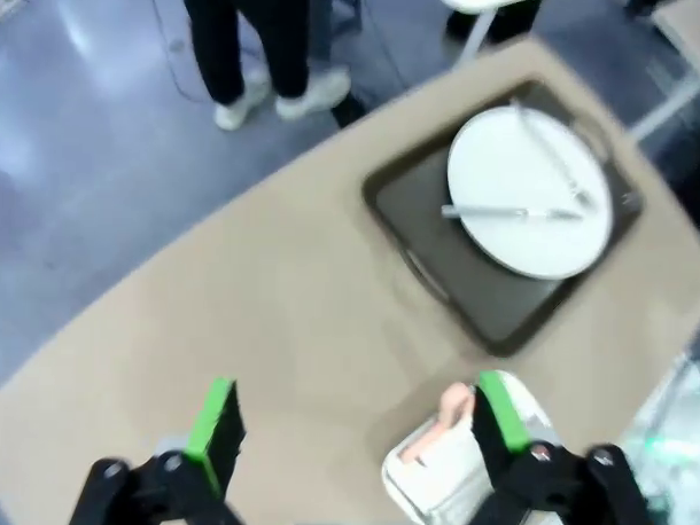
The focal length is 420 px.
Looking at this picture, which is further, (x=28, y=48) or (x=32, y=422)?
(x=28, y=48)

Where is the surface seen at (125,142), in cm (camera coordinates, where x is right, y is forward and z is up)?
(-87.1, 141.6, 47.0)

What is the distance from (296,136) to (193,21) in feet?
1.93

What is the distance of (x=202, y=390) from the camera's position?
17.94 inches

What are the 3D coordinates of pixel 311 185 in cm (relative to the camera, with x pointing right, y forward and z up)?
(-5.0, 53.5, 10.1)

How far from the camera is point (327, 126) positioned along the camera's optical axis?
59.09 inches

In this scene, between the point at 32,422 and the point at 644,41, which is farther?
the point at 644,41

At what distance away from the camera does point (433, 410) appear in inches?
18.49

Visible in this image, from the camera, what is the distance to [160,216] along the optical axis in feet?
4.45

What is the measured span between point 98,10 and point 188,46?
0.71m

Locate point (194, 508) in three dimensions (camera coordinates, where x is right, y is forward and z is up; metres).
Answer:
(-0.036, 0.080, -0.057)

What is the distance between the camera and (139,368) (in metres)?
0.46

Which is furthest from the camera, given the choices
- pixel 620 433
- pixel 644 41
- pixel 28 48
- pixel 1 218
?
pixel 644 41

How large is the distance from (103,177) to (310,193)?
1.24m

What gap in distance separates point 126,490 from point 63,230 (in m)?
1.60

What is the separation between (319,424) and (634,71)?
2548mm

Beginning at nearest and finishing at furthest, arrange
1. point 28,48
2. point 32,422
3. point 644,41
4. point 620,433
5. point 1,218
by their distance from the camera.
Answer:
1. point 32,422
2. point 620,433
3. point 1,218
4. point 28,48
5. point 644,41

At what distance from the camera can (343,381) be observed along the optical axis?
47.2cm

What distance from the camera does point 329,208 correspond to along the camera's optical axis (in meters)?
0.53

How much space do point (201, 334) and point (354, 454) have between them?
0.23 m

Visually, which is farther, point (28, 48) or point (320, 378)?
point (28, 48)

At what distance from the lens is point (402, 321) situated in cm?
49.6

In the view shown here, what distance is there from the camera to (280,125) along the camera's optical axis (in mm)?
1486
